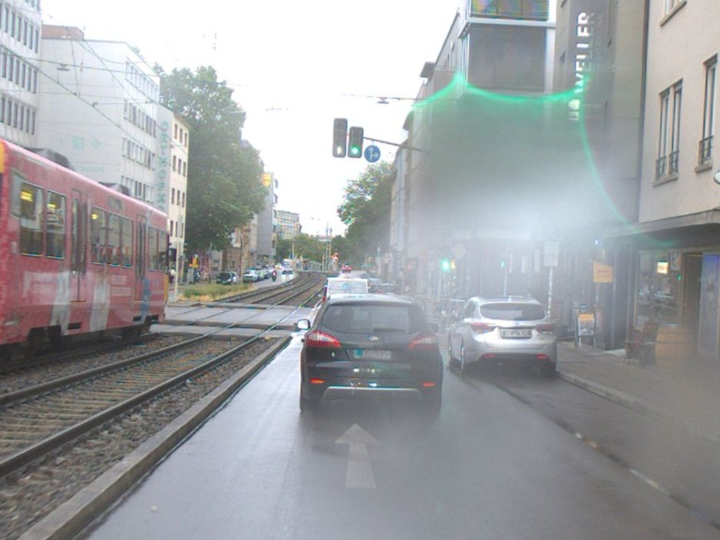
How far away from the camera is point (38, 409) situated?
1583 cm

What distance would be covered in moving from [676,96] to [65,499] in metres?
21.2

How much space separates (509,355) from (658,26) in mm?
9865

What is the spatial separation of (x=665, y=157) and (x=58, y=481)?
68.5 feet

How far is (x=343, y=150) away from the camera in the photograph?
143 feet

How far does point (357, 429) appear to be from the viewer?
561 inches

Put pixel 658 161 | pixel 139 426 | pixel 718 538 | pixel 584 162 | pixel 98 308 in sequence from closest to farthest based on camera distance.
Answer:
pixel 718 538 → pixel 139 426 → pixel 98 308 → pixel 658 161 → pixel 584 162

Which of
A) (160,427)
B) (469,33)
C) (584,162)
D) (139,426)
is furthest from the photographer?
(469,33)

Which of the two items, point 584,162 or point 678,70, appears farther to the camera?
point 584,162

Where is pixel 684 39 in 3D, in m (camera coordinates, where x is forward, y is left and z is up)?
(25.85, -6.76, 4.56)

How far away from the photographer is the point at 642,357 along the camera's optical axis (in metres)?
27.6

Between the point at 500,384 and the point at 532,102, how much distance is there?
39.9 metres

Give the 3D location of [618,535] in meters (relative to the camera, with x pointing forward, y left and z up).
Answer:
(8.21, -1.72, -1.68)

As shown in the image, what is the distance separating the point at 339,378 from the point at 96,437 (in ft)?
9.88

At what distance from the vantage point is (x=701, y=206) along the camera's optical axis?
23641mm

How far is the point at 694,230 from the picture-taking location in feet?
70.4

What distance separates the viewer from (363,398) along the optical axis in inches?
578

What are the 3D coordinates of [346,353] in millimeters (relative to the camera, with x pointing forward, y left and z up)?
(14651, 149, -945)

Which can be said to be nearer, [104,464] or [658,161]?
[104,464]

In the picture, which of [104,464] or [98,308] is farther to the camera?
[98,308]

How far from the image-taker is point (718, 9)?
23048 mm

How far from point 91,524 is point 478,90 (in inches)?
2163

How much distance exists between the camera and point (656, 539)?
801 cm
